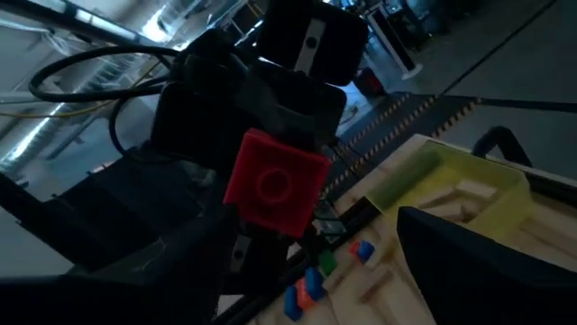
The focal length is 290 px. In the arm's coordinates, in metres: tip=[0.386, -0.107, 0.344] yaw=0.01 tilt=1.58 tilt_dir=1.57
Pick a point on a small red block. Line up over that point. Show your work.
Small red block: pixel (279, 172)
Going straight down, the gripper lands at: (319, 213)
Offset right in the picture ≈ 0.000 m
Offset up in the picture ≈ -0.002 m
Picture right, in the arm's axes = (cos(yaw), sin(yaw)) = (cos(0.01), sin(0.01)) = (1.000, 0.010)
Picture up, in the arm's axes = (-sin(yaw), cos(yaw)) = (-0.010, 1.000)
Move = offset right * picture right + offset up * picture up = 0.000 * (1.000, 0.010) + (-0.002) * (-0.010, 1.000) = (0.000, -0.002) m
Target = tip + move = (0.386, -0.107) + (0.000, -0.002) = (0.386, -0.109) m
Distance to move = sqrt(0.000^2 + (-0.002)^2) = 0.002 m
Lined up to begin with (within 0.02 m)? 0.002 < 0.02, so yes
